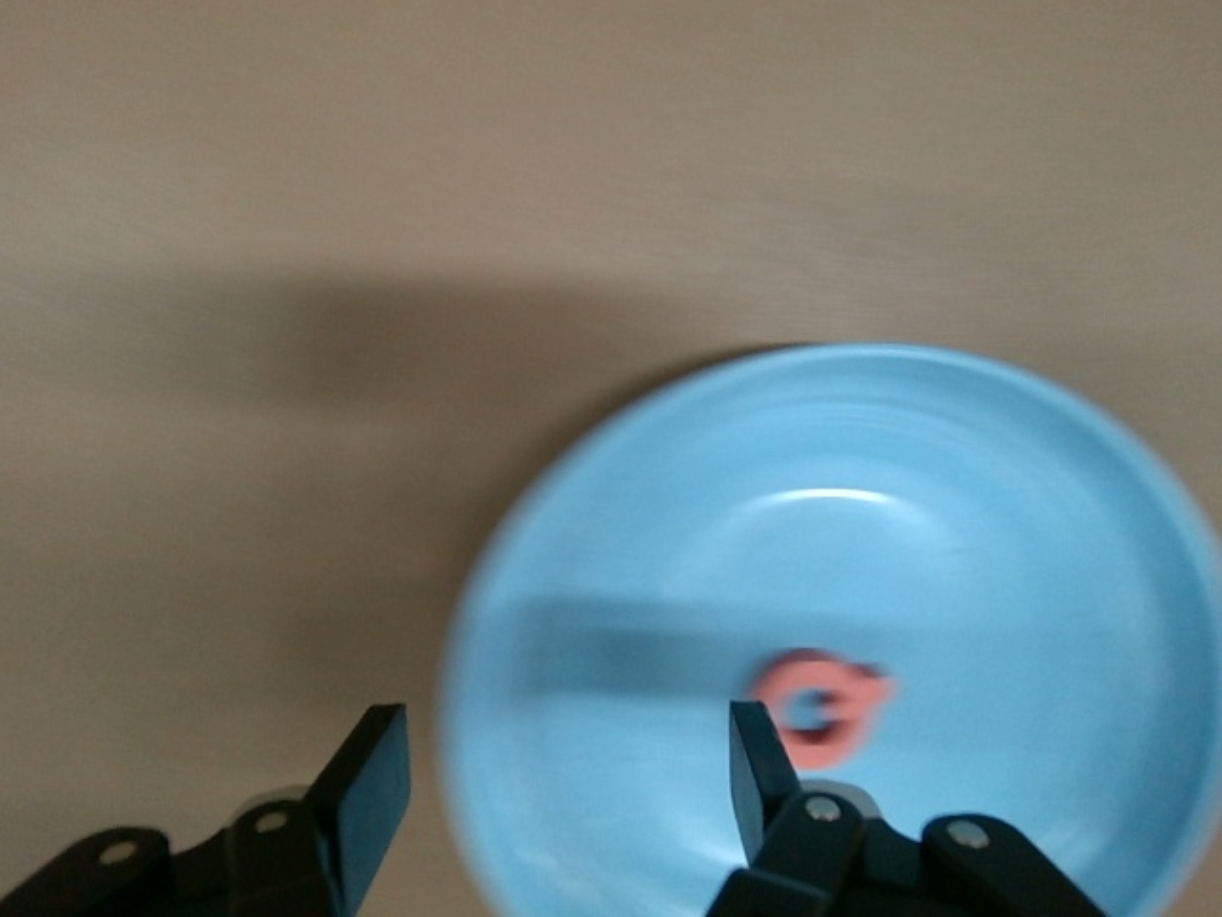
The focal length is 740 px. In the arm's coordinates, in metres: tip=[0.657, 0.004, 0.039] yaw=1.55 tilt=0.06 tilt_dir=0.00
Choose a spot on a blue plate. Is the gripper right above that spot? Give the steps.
Blue plate: at (860, 497)
Going straight down, the gripper lands at: (573, 663)
Offset right in the picture ≈ 0.076 m
Offset up in the picture ≈ 0.044 m
Picture right, in the arm's axes = (cos(yaw), sin(yaw)) = (cos(1.55), sin(1.55)) = (0.021, 1.000)
Picture up, in the arm's axes = (-sin(yaw), cos(yaw)) = (-1.000, 0.021)
Move = offset right × picture right + offset up × picture up = 0.076 × (0.021, 1.000) + 0.044 × (-1.000, 0.021) = (-0.042, 0.077) m
Target = tip + move = (0.657, 0.004) + (-0.042, 0.077) = (0.615, 0.081) m
Length of the move = √((-0.042)² + 0.077²) = 0.088 m
Lined up (within 0.02 m)? 0.088 ≥ 0.02, so no
